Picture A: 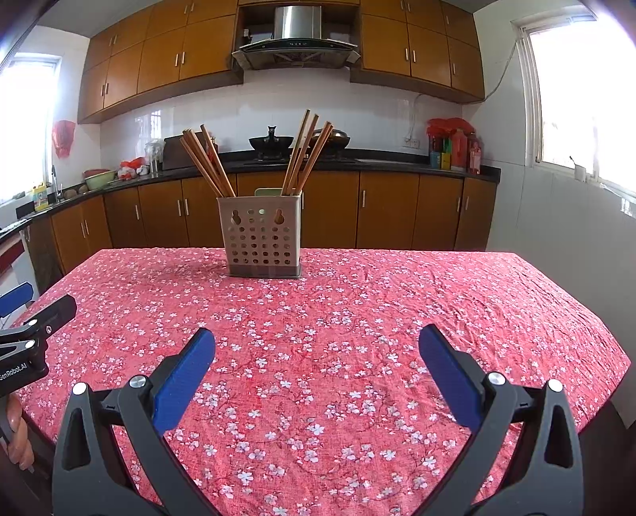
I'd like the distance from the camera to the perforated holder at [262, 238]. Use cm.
39.8 centimetres
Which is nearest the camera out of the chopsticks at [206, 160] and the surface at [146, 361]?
the surface at [146, 361]
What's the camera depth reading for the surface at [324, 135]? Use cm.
30.9 centimetres
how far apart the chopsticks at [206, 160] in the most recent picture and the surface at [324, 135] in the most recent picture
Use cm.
17.4 centimetres
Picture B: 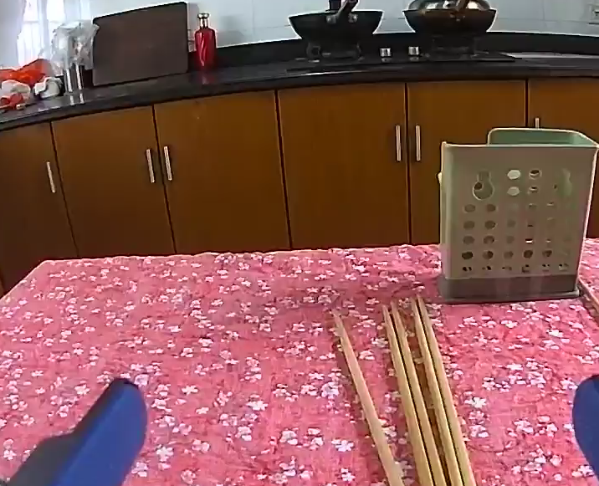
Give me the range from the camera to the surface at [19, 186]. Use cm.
159.5 centimetres
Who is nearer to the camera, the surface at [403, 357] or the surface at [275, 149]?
the surface at [403, 357]
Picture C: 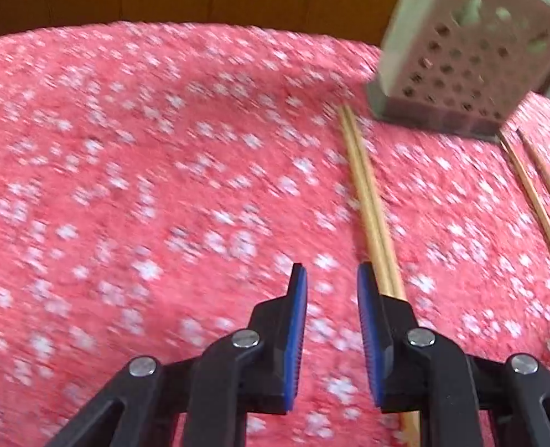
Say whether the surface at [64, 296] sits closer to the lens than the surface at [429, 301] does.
yep
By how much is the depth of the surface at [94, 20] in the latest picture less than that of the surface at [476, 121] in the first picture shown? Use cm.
52.9 centimetres
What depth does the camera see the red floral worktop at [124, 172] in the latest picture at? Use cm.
19.8 centimetres
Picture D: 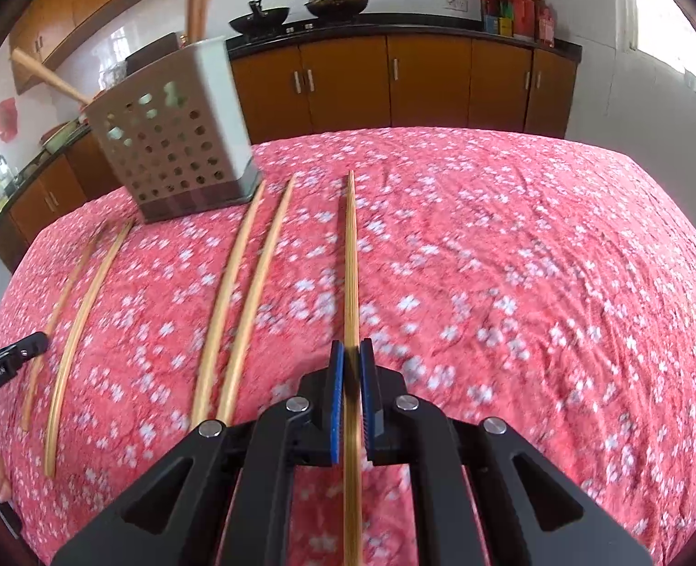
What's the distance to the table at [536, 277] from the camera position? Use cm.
14.6 centimetres
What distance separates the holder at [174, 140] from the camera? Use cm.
16.9 centimetres
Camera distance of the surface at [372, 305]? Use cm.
14.7 centimetres
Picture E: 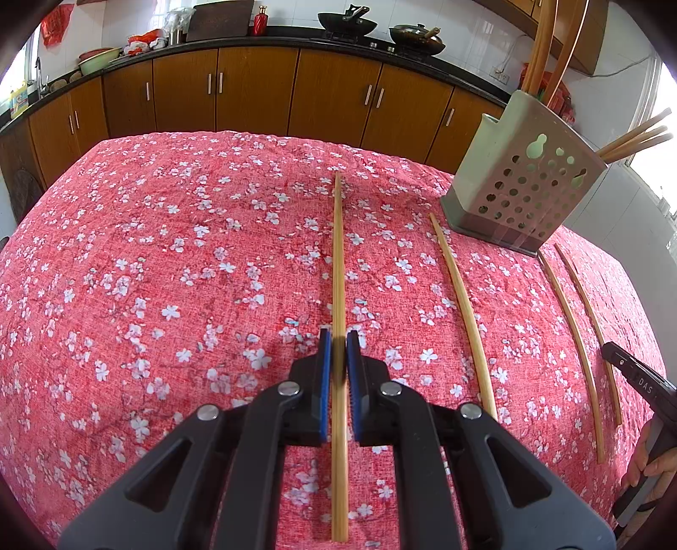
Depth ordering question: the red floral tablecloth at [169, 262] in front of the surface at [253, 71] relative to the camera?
yep
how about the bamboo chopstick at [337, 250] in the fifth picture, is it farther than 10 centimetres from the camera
yep
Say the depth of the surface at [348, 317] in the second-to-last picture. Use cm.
14.0 centimetres
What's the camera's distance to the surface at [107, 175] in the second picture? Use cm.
156.0 centimetres
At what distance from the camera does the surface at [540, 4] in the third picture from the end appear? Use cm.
13.9 centimetres
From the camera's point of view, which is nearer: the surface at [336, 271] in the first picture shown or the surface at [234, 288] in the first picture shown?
the surface at [234, 288] in the first picture shown
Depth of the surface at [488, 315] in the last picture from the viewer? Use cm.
16.9 centimetres
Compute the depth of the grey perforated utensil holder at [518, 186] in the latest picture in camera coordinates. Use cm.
17.9 centimetres
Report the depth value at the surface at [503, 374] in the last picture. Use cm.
13.9 centimetres
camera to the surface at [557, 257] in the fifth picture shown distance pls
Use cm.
26.4 centimetres
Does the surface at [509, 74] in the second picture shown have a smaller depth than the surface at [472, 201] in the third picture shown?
nope
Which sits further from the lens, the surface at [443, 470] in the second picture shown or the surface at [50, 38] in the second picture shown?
the surface at [50, 38] in the second picture shown
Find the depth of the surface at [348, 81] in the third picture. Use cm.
27.9 centimetres
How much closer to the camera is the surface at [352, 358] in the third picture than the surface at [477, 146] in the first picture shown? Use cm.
135.5 centimetres
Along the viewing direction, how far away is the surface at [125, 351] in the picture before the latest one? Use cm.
14.0 centimetres
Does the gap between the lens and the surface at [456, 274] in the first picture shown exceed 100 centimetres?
nope
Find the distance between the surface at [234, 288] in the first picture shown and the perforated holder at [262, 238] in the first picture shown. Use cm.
9.7 centimetres
